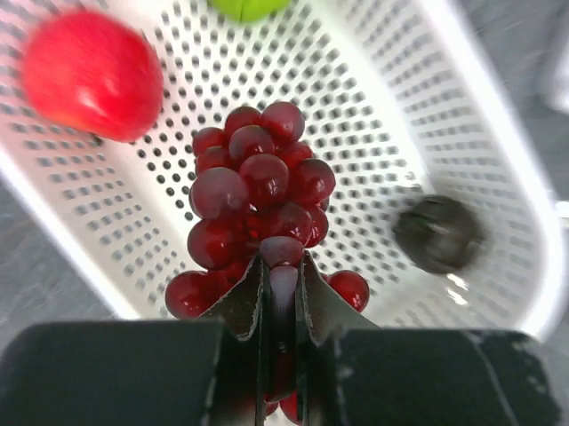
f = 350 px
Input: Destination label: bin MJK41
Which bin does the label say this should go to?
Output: The label says it should go to bin MJK41.
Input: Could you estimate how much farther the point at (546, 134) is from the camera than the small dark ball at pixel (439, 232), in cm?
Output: approximately 5 cm
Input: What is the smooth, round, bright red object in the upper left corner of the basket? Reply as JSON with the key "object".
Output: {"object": "red apple"}
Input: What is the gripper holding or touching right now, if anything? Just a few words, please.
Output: A bunch of red grapes
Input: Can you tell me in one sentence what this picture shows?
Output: A black gripper reaches over a white perforated basket containing red grapes, a red apple, a dark round object and something green at the top edge.
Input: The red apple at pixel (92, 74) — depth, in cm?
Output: approximately 20 cm
